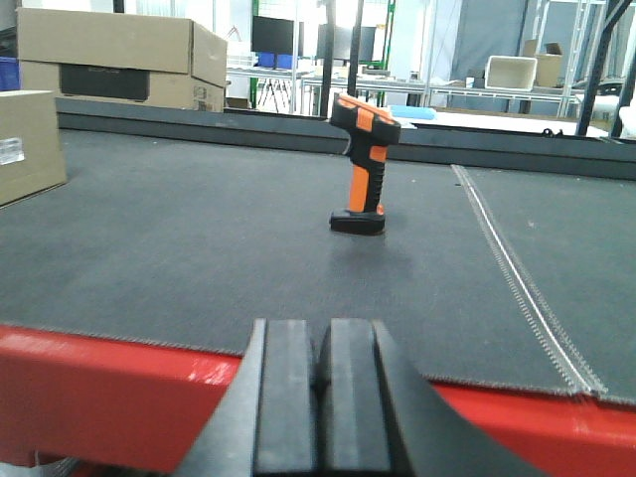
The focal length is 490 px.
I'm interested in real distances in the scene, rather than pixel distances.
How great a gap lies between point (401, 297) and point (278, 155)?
74.8 centimetres

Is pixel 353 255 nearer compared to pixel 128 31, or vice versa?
pixel 353 255

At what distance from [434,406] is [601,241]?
718 millimetres

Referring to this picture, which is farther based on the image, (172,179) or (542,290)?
(172,179)

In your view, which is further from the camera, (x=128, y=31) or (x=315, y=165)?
(x=128, y=31)

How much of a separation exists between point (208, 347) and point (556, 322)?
1.006ft

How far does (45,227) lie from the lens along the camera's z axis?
64.6cm

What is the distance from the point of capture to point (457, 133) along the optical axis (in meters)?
1.146

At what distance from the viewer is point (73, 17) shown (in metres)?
1.233

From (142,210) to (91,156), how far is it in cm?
39.5

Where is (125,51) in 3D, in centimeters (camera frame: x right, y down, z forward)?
(-48.5, -44.0, 124.7)

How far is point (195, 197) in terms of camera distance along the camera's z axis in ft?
2.658

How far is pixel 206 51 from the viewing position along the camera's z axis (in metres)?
1.336

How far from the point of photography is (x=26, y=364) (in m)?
0.352

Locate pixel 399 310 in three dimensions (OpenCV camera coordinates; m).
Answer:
(0.075, 0.078, 0.446)

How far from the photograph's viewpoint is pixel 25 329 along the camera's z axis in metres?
0.383

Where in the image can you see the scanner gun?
(364, 162)

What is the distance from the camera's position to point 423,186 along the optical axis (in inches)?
33.28
